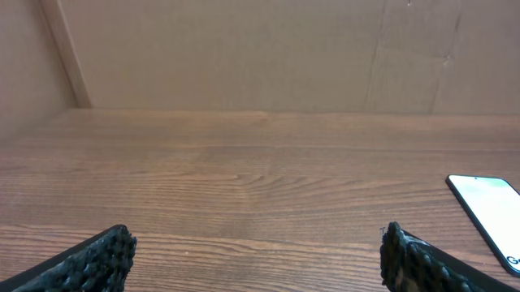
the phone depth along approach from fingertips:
8.3 inches.
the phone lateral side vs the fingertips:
Right.
